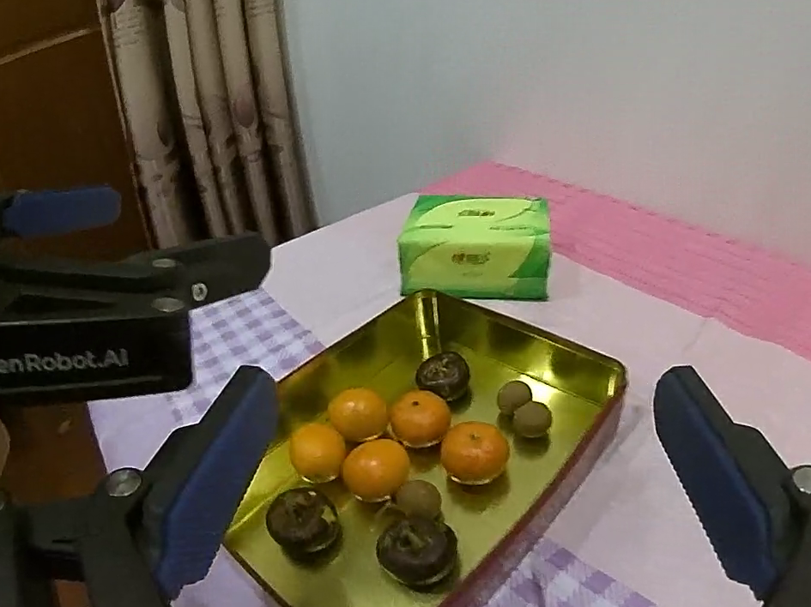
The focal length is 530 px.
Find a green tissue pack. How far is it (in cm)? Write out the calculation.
Position in the image: (466, 246)
Edge pixels: (397, 244), (550, 249)
Size in the image = √((550 - 397)² + (249 - 244)²) = 153 px
Physical size ≈ 13.1 cm
Distance from the camera = focal length × physical size / size in the image = 530 × 13.1 / 153 = 45.4 cm
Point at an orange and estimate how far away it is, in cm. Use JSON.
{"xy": [375, 471], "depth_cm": 27.2}
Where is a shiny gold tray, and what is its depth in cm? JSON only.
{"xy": [347, 598], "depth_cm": 22.4}
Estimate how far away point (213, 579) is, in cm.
22.6
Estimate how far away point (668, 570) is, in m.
0.23
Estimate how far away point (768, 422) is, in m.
0.31
